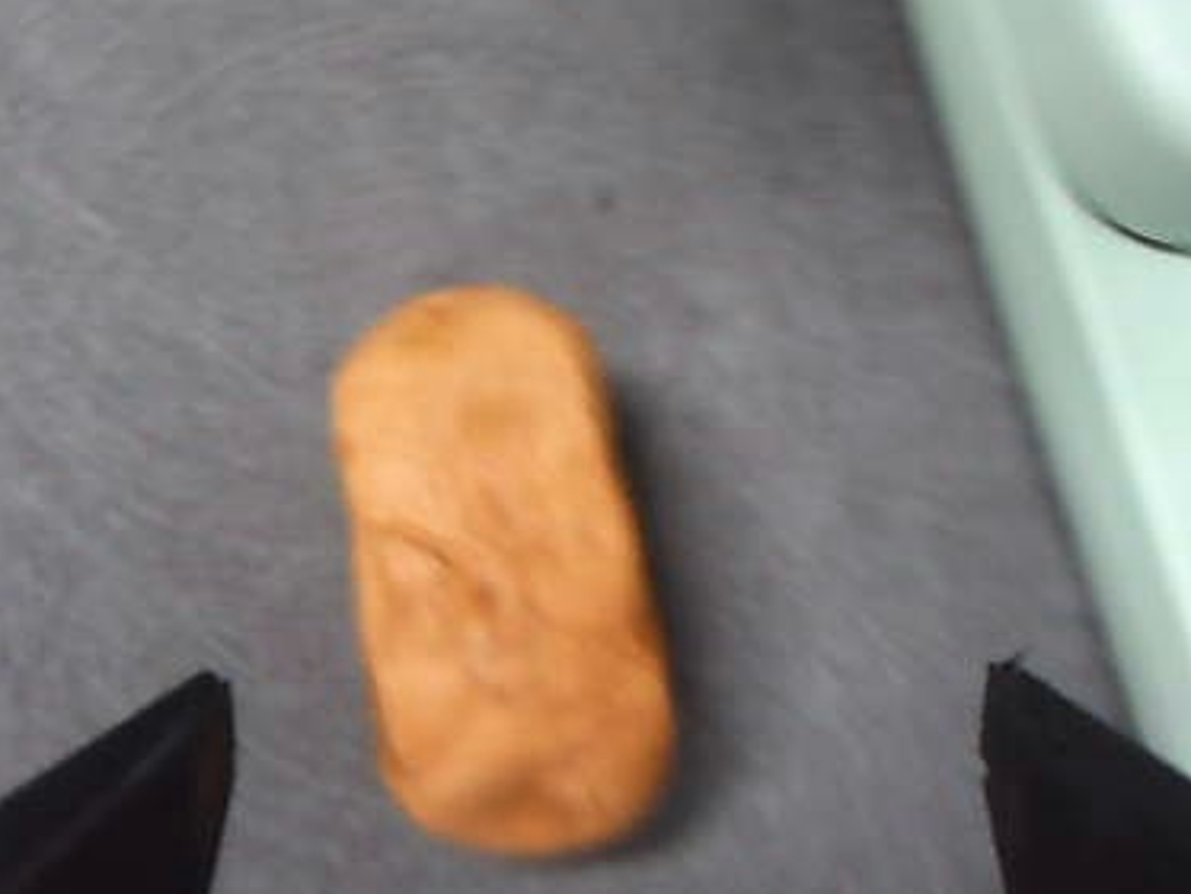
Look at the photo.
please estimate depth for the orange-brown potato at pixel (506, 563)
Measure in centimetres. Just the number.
22.6
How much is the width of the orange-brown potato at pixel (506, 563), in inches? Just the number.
1.8
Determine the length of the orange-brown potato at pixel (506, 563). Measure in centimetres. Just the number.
9.5
